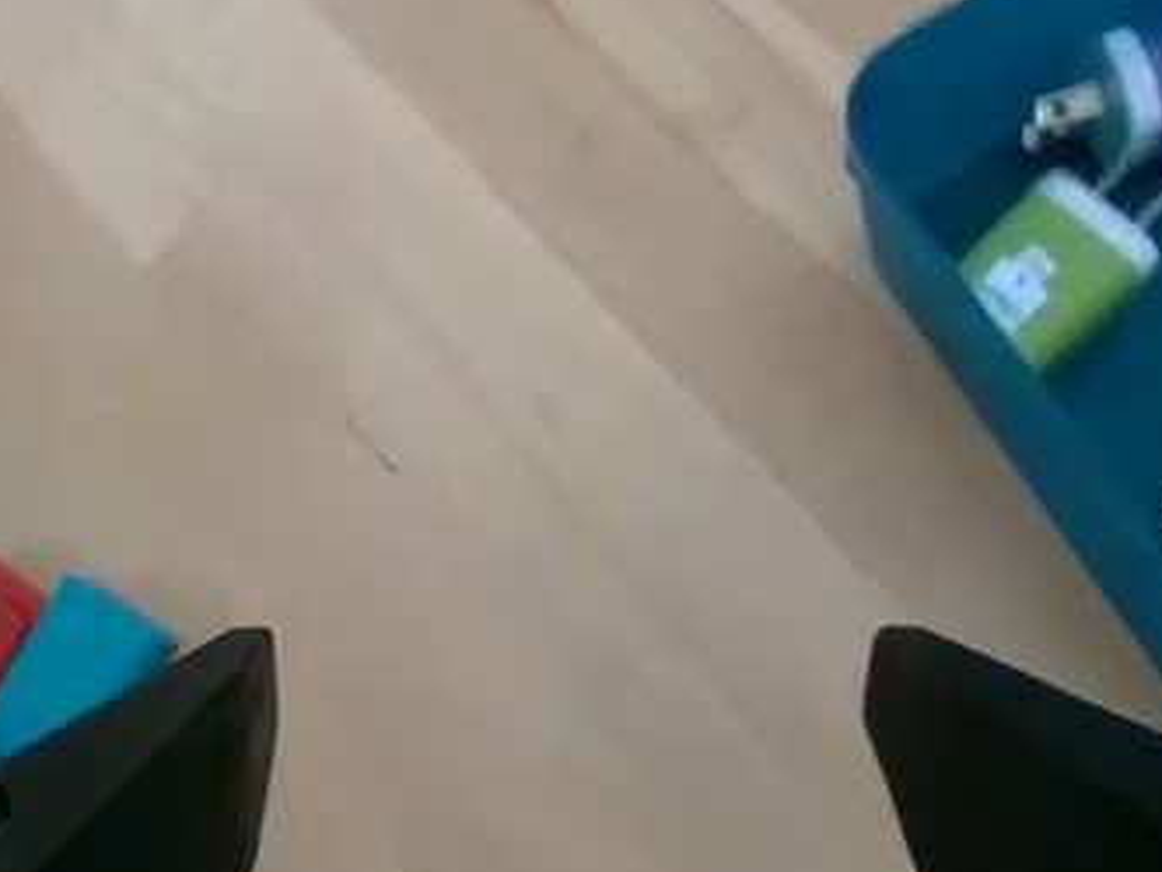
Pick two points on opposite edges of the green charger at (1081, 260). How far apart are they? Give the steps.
True size ≈ 3.2 cm
Endpoints: (1021, 200), (1122, 302)
Apparent size = √((1122 − 1021)² + (302 − 200)²) = 144 px
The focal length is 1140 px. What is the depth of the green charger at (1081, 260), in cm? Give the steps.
Distance = focal length × true size / apparent size = 1140 × 3.2 / 144 = 25.3 cm
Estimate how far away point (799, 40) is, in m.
0.313
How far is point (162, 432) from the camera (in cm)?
33.8
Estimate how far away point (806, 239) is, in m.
0.302
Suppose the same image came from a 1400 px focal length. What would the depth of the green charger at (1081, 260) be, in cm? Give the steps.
Distance = focal length × true size / apparent size = 1400 × 3.2 / 144 = 31.1 cm
